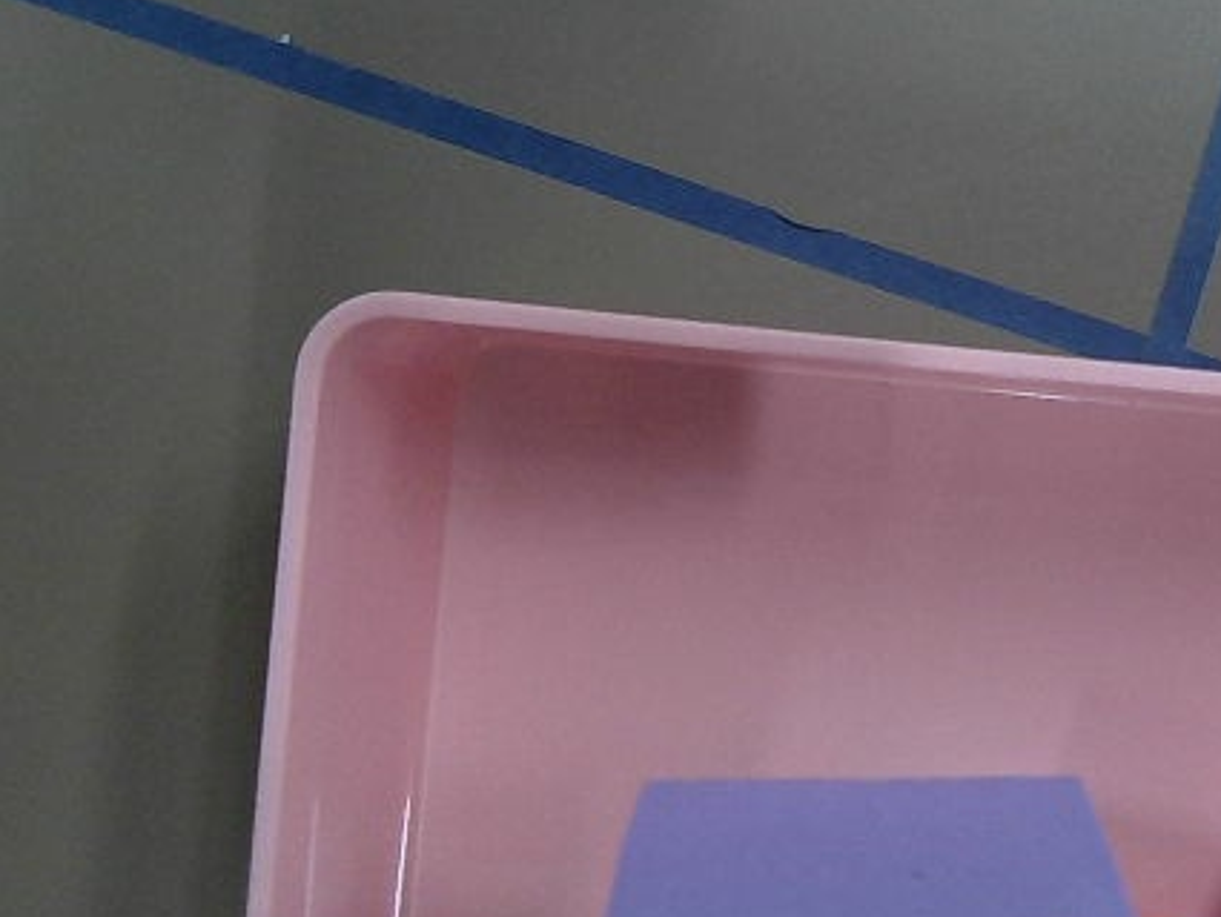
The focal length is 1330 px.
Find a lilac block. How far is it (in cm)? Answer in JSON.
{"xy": [935, 884], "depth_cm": 13.1}
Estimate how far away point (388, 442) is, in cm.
26.1
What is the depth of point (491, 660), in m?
0.317
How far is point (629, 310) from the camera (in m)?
0.321
